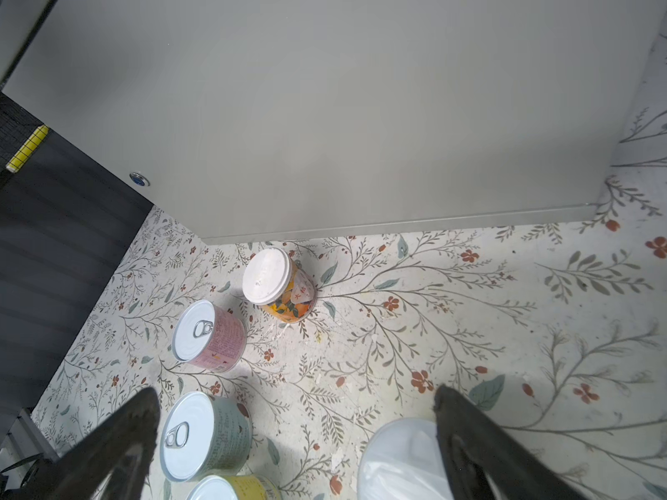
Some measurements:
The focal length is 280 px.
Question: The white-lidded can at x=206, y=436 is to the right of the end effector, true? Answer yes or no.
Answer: no

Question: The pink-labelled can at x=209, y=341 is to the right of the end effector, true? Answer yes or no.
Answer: no

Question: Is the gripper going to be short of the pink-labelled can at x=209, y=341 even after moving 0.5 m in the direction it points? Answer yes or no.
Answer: no

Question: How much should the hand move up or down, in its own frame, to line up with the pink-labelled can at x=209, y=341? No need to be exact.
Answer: Shift 16 cm down.

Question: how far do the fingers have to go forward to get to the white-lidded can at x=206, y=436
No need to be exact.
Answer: Looks like 10 cm.

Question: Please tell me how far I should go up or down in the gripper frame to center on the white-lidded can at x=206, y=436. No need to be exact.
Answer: Move the gripper 19 cm down.

